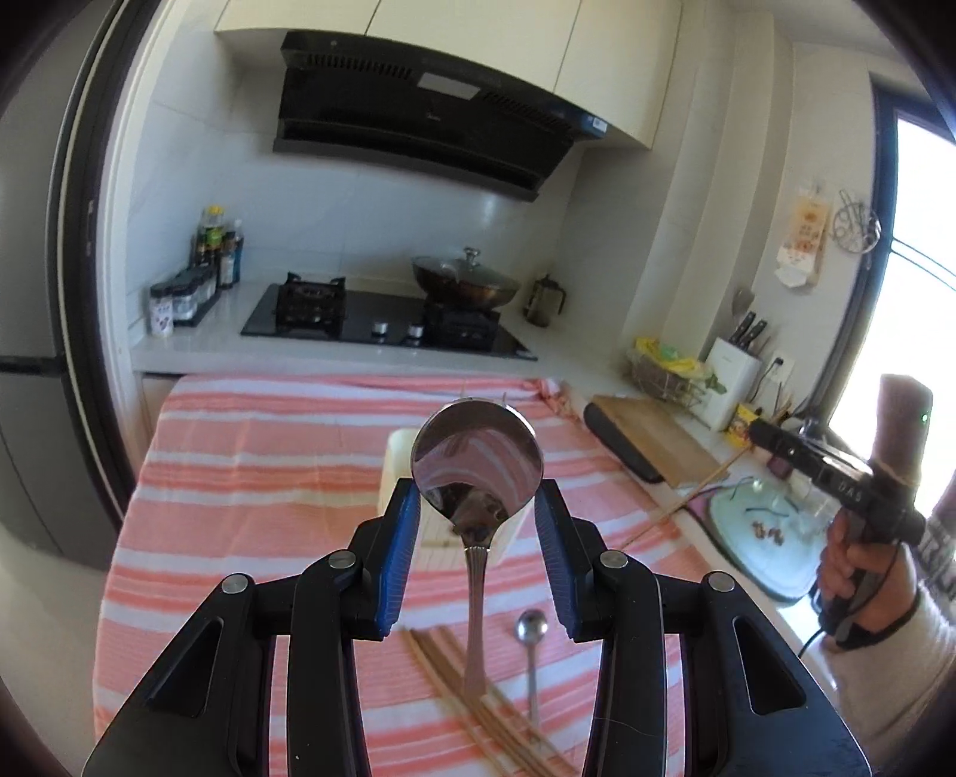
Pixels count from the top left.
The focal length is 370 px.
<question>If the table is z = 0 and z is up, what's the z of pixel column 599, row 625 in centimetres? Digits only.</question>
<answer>31.8</answer>
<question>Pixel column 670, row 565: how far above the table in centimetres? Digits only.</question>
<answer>0.0</answer>
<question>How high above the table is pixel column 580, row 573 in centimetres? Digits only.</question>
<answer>32.0</answer>
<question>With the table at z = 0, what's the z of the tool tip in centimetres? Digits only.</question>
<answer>29.2</answer>
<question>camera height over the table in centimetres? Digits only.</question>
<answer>38.2</answer>
